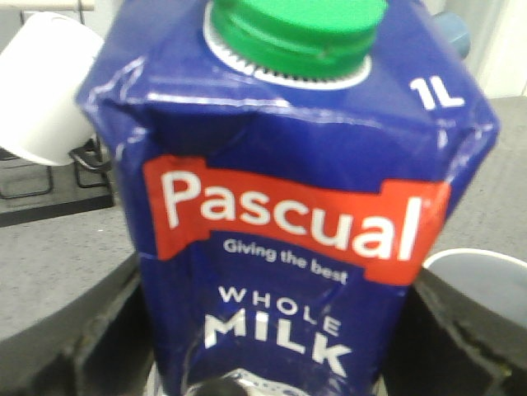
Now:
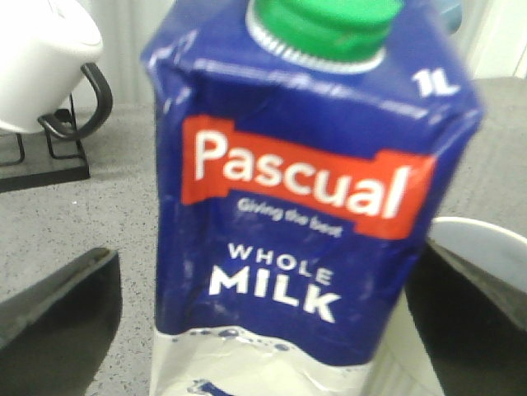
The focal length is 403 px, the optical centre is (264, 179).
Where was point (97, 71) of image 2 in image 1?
hidden
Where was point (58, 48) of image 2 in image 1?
hidden
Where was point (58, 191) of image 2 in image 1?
[84, 220]
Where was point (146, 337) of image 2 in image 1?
hidden
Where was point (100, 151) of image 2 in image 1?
hidden
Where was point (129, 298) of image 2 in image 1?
hidden
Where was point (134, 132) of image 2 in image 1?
hidden
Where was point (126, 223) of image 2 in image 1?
hidden
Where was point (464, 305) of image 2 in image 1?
on the gripper
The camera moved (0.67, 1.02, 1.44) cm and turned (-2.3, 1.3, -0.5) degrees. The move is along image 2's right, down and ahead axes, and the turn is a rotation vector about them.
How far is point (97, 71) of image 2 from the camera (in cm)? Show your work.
Match in image 1: hidden, so can't triangulate
Estimated depth ≈ 31.5 cm
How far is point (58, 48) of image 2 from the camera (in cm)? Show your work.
Match in image 1: hidden, so can't triangulate
Estimated depth ≈ 28.3 cm
